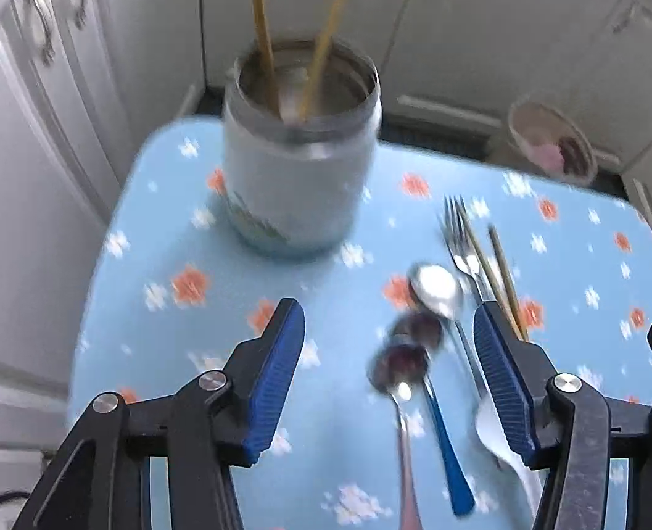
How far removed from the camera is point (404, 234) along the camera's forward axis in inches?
12.03

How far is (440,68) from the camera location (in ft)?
2.62

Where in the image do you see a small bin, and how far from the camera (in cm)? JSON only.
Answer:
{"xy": [553, 144], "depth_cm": 83.8}

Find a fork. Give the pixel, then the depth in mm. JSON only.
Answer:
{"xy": [461, 236], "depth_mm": 304}

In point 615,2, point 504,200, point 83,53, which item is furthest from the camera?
point 615,2

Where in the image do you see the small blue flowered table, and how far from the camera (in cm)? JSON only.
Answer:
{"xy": [158, 211], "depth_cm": 28.6}

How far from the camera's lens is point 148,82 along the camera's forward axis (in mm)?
595

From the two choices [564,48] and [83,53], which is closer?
[83,53]

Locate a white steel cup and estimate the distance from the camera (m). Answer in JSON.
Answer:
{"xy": [303, 153], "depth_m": 0.185}

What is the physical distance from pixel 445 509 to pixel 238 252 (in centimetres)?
24.1

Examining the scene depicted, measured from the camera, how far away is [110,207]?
566 mm

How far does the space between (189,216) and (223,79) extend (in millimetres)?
783

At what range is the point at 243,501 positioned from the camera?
0.21 m

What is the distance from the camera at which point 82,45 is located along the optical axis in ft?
1.16

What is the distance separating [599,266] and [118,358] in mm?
443

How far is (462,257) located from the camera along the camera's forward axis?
0.30 metres

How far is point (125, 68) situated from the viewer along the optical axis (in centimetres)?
49.1

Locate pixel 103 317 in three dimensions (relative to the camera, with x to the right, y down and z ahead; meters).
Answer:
(-0.166, 0.043, 0.248)

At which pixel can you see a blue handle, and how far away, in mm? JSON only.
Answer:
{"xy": [448, 446], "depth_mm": 239}

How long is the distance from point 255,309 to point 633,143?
4.155 feet

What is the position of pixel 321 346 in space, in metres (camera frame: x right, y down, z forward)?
(-0.004, 0.057, 0.262)

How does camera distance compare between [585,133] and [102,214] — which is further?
[585,133]
